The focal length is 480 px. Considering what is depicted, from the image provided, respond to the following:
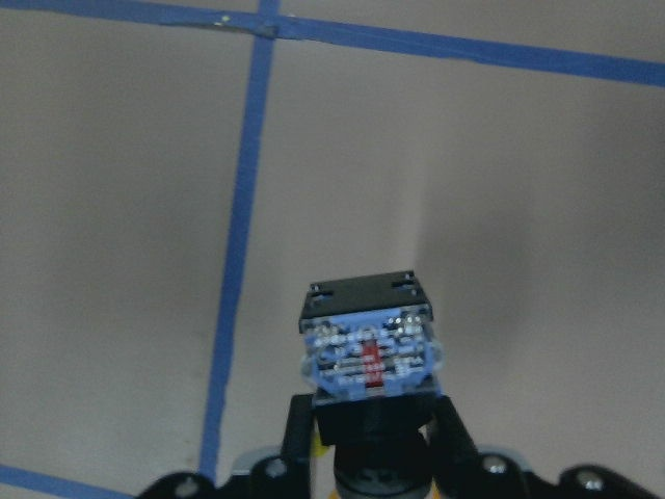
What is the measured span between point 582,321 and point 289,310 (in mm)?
132

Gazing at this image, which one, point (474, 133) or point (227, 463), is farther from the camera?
point (227, 463)

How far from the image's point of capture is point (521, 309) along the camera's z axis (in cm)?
21.7

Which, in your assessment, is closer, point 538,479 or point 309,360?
point 538,479

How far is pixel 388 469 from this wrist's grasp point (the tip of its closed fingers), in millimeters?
28

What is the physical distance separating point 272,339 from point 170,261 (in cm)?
6.2

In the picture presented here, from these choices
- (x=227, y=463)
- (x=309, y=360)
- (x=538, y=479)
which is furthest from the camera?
(x=227, y=463)

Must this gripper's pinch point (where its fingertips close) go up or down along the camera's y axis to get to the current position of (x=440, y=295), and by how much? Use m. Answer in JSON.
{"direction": "up", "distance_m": 0.037}

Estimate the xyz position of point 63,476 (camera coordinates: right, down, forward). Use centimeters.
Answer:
(-13.8, 11.6, 24.6)

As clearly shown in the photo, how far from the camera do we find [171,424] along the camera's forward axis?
23.8cm

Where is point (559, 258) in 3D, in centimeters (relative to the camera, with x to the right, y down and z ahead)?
(10.0, 0.3, 21.4)

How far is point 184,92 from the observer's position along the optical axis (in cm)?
22.6

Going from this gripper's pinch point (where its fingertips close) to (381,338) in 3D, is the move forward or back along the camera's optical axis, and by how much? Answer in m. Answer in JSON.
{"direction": "back", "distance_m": 0.026}

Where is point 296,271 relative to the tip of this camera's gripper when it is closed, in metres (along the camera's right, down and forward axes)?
(-0.030, -0.048, 0.066)

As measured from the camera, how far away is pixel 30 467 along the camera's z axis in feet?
0.813

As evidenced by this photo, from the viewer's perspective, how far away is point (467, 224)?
21.7 cm

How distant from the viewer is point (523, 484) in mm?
105

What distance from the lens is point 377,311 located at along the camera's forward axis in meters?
0.136

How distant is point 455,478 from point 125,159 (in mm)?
199

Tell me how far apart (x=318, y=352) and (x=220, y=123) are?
0.445ft

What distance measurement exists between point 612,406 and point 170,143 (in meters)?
0.236

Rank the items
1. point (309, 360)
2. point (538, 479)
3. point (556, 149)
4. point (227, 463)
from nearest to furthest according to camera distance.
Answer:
1. point (538, 479)
2. point (309, 360)
3. point (556, 149)
4. point (227, 463)

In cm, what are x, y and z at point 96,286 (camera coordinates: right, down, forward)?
(-11.7, 1.7, 23.7)

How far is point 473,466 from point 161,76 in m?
0.209

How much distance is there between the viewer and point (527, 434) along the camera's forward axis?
8.66 inches

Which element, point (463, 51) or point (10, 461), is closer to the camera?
point (463, 51)

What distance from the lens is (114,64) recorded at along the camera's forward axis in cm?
22.9
